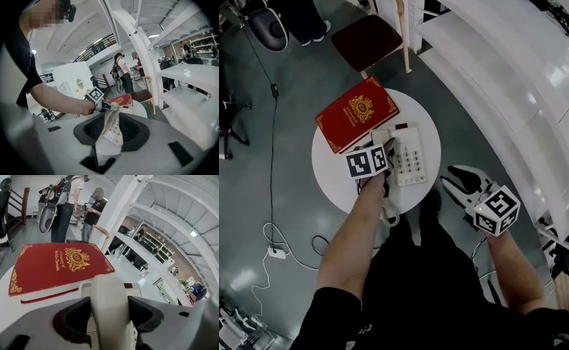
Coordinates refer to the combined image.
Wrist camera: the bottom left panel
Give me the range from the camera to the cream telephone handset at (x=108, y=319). 0.058 meters
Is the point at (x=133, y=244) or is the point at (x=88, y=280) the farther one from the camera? The point at (x=133, y=244)
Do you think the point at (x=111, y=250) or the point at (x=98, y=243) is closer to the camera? The point at (x=98, y=243)
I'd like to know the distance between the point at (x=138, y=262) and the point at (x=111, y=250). 0.682 meters
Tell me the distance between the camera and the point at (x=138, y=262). 1.389 meters
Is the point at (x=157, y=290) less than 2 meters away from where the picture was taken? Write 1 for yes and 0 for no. 1
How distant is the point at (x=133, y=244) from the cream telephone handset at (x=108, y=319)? 0.764 meters
